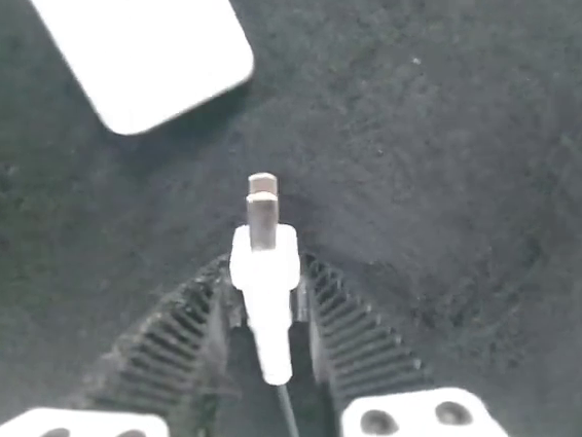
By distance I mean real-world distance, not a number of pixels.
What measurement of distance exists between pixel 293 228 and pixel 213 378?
40 millimetres

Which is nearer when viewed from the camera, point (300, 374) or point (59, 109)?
point (59, 109)

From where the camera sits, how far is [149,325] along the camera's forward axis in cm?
9.7

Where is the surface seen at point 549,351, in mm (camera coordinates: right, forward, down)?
(73, 135, 38)

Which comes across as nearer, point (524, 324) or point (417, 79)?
point (417, 79)

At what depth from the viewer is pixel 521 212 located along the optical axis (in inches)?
4.80

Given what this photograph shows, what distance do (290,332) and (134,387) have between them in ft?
0.155

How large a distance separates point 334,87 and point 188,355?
6.7cm

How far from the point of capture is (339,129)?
11.2cm

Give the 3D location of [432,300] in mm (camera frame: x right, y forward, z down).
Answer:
(38, 127, 22)

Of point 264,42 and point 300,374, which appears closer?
point 264,42

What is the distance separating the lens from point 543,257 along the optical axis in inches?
4.96

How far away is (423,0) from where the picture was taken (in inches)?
4.14

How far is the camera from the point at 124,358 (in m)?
0.089

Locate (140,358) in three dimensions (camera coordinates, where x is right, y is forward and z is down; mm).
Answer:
(-29, 90, 27)

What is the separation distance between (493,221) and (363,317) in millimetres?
47

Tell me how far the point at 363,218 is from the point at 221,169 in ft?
0.124

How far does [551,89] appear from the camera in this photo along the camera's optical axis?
0.114 metres

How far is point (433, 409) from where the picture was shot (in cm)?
7.7

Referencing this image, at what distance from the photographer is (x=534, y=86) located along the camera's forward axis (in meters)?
0.113
